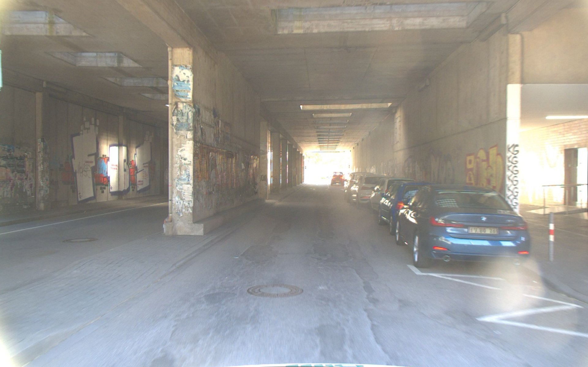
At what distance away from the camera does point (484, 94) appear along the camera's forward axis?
1291 centimetres

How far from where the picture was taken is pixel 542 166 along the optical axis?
2140cm

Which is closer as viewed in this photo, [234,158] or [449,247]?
[449,247]

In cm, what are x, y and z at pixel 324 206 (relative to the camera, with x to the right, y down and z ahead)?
(125, 121, 2398)

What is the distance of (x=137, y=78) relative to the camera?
18422mm

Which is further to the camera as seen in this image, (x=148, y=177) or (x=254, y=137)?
(x=148, y=177)

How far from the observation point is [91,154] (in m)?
24.6

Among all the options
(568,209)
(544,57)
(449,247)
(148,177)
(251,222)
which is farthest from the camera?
(148,177)

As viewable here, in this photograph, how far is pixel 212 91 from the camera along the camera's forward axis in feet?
45.0

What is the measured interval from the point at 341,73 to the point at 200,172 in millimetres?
8383

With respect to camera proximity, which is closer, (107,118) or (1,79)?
(1,79)

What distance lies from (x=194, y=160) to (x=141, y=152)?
69.2 feet

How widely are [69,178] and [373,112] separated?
55.3 feet

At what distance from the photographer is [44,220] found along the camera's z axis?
699 inches

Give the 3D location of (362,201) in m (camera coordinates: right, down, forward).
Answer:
(2.88, 0.90, 22.28)

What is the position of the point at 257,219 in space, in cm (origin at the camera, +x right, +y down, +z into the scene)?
(-143, 128, 1709)

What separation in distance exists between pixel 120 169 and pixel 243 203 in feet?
40.0

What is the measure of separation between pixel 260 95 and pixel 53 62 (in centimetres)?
966

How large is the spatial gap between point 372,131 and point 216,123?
93.1 feet

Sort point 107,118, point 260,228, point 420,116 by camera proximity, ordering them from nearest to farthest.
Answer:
point 260,228
point 420,116
point 107,118

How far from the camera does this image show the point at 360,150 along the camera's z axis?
5536cm

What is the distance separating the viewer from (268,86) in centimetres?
2103

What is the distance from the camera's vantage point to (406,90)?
22.8 meters
